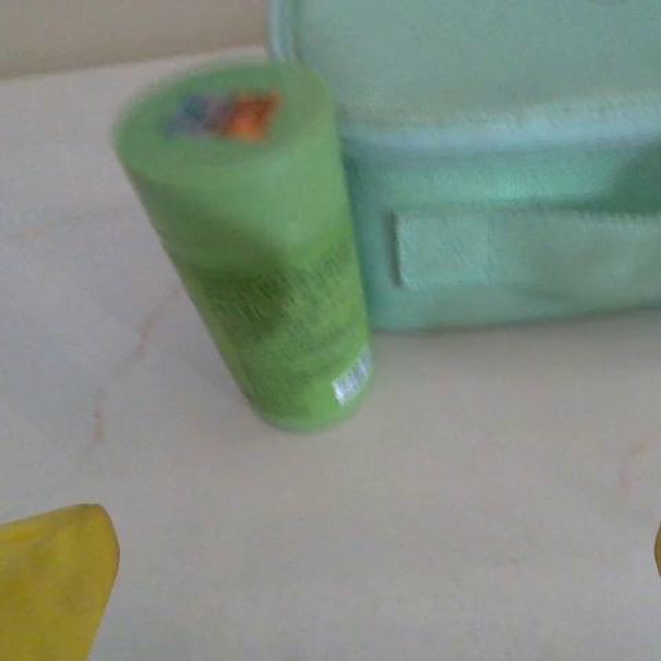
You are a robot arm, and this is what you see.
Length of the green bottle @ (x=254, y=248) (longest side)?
Probably 0.109 m.
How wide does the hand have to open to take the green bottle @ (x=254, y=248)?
About 0.045 m, judging by the image.
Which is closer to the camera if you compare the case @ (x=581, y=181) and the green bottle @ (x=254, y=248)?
The green bottle is nearer the lens.
